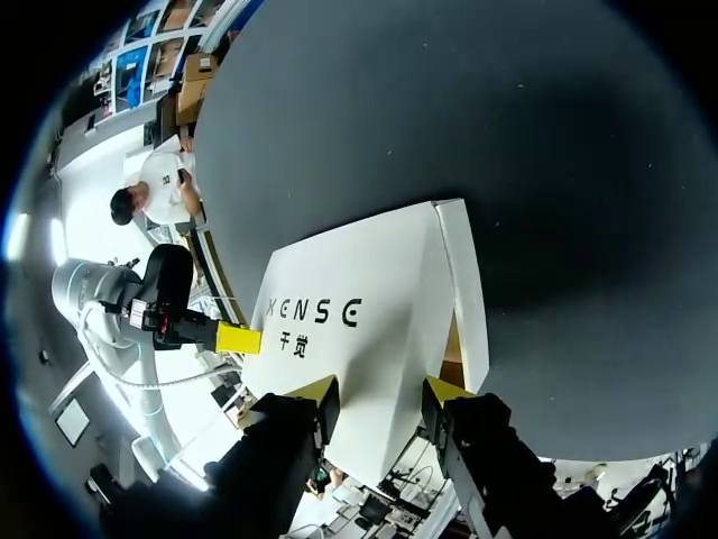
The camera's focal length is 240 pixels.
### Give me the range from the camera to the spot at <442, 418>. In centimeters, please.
8.1

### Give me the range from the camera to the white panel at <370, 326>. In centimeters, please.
13.3

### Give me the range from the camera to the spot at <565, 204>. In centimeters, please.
9.6

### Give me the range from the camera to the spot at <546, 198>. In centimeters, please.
10.3

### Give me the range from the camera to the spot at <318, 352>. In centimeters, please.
16.0

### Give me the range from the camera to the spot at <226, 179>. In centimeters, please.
35.3

